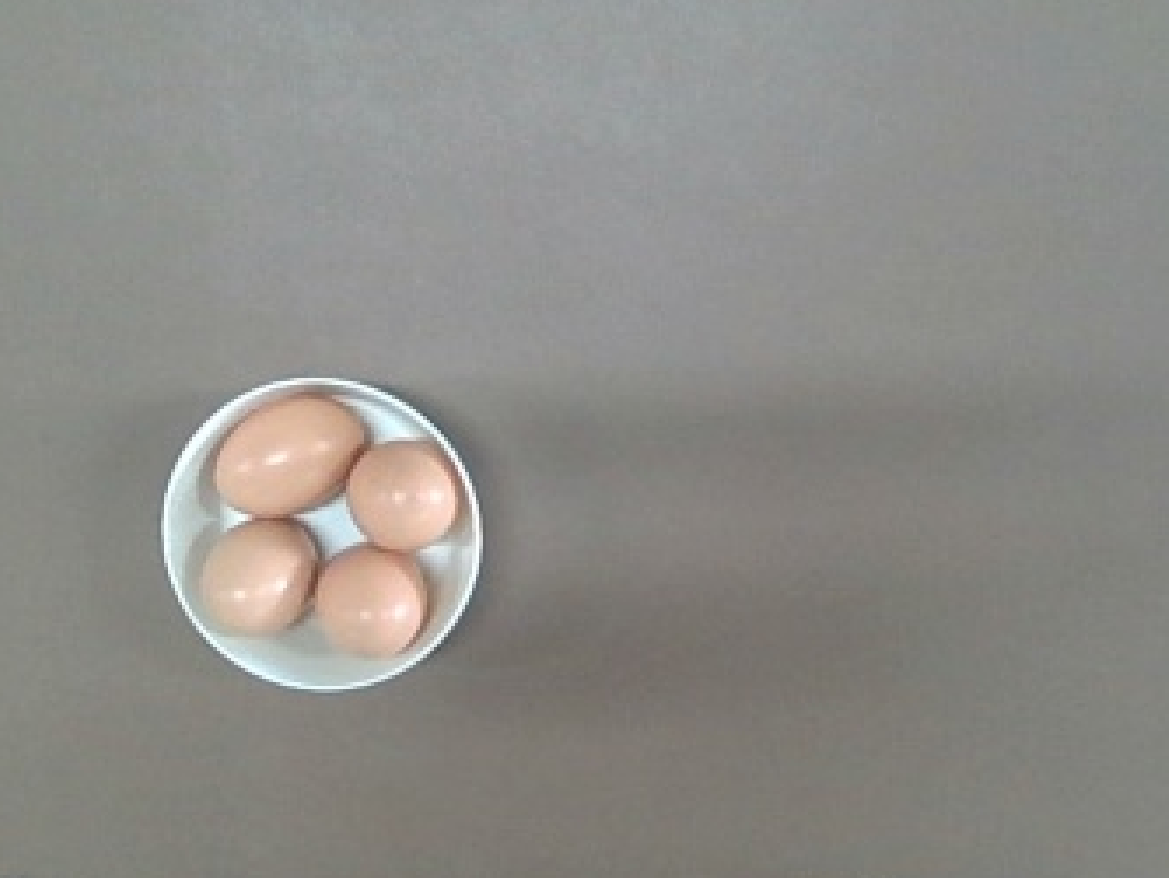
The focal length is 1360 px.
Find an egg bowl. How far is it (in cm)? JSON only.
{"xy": [292, 659], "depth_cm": 51.9}
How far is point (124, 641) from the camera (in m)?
0.558
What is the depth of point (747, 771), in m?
0.558
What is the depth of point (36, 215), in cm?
53.5
